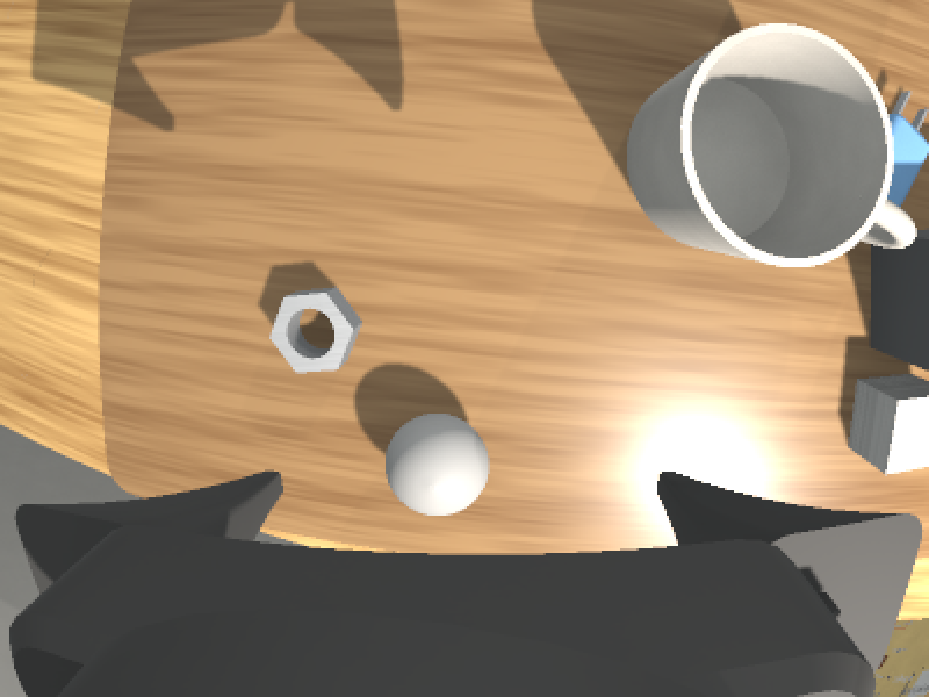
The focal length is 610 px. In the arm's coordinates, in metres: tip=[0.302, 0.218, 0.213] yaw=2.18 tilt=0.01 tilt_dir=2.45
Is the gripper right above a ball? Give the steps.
Ball: at (437, 465)
Spot straight below the gripper: (483, 347)
Gap right in the image: about -0.017 m
Gap up in the image: about -0.036 m
Image right, in the arm's axes = (cos(yaw), sin(yaw)) = (cos(2.18), sin(2.18)) = (-0.572, 0.820)
Image up, in the arm's axes = (-sin(yaw), cos(yaw)) = (-0.820, -0.572)
Move = gap right * image right + gap up * image up = -0.017 * (-0.572, 0.820) + (-0.036) * (-0.820, -0.572) = (0.039, 0.007) m
Goal = tip + move = (0.302, 0.218) + (0.039, 0.007) = (0.341, 0.225) m
Length of the move = sqrt(0.039^2 + 0.007^2) = 0.040 m
Lined up (within 0.02 m)? 0.040 >= 0.02, so no
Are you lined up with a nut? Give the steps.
Nut: at (300, 345)
Spot straight below the gripper: (483, 347)
Gap right in the image: about -0.077 m
Gap up in the image: about 0.003 m
Image right, in the arm's axes = (cos(yaw), sin(yaw)) = (cos(2.18), sin(2.18)) = (-0.572, 0.820)
Image up, in the arm's axes = (-sin(yaw), cos(yaw)) = (-0.820, -0.572)
Move = gap right * image right + gap up * image up = -0.077 * (-0.572, 0.820) + 0.003 * (-0.820, -0.572) = (0.042, -0.065) m
Goal = tip + move = (0.302, 0.218) + (0.042, -0.065) = (0.344, 0.153) m
Length of the move = sqrt(0.042^2 + (-0.065)^2) = 0.077 m
Lined up (within 0.02 m)? 0.077 >= 0.02, so no
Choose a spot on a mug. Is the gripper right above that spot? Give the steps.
Mug: at (769, 152)
Spot straight below the gripper: (483, 347)
Gap right in the image: about 0.126 m
Gap up in the image: about 0.083 m
Image right, in the arm's axes = (cos(yaw), sin(yaw)) = (cos(2.18), sin(2.18)) = (-0.572, 0.820)
Image up, in the arm's axes = (-sin(yaw), cos(yaw)) = (-0.820, -0.572)
Move = gap right * image right + gap up * image up = 0.126 * (-0.572, 0.820) + 0.083 * (-0.820, -0.572) = (-0.140, 0.056) m
Goal = tip + move = (0.302, 0.218) + (-0.140, 0.056) = (0.162, 0.274) m
Length of the move = sqrt((-0.140)^2 + 0.056^2) = 0.151 m
Lined up (within 0.02 m)? 0.151 >= 0.02, so no
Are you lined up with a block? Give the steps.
Block: at (899, 421)
Spot straight below the gripper: (483, 347)
Gap right in the image: about 0.184 m
Gap up in the image: about -0.033 m
Image right, in the arm's axes = (cos(yaw), sin(yaw)) = (cos(2.18), sin(2.18)) = (-0.572, 0.820)
Image up, in the arm's axes = (-sin(yaw), cos(yaw)) = (-0.820, -0.572)
Move = gap right * image right + gap up * image up = 0.184 * (-0.572, 0.820) + (-0.033) * (-0.820, -0.572) = (-0.078, 0.170) m
Goal = tip + move = (0.302, 0.218) + (-0.078, 0.170) = (0.224, 0.388) m
Length of the move = sqrt((-0.078)^2 + 0.170^2) = 0.187 m
Lined up (within 0.02 m)? 0.187 >= 0.02, so no
